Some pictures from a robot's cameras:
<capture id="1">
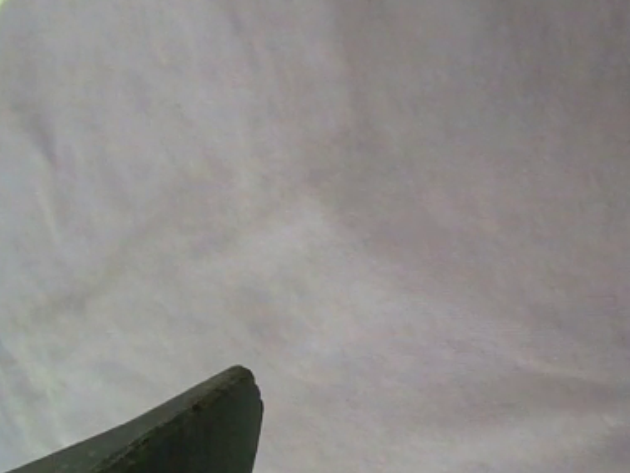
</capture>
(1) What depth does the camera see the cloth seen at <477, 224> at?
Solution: 0.169 m
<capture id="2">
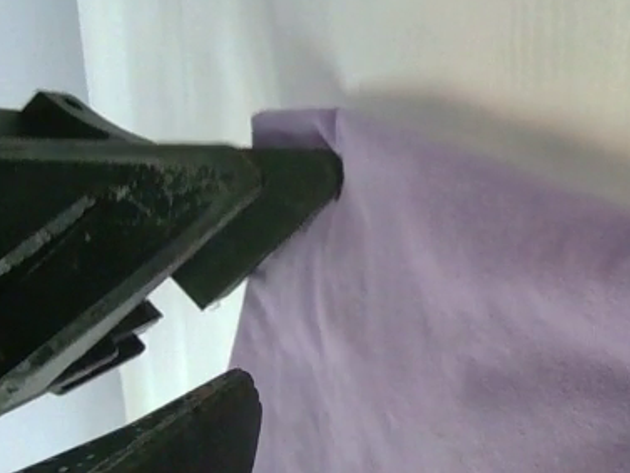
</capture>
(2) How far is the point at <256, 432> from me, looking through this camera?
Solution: 0.148 m
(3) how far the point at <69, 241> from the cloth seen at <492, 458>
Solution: 0.120 m
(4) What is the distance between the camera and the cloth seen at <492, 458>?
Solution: 0.188 m
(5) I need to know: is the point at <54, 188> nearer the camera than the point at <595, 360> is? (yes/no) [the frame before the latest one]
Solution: No
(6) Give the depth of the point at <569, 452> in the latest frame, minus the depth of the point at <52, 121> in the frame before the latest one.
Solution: -0.149 m
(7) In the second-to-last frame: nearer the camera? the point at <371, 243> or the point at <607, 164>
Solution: The point at <607, 164>
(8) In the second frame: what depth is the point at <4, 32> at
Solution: 0.726 m
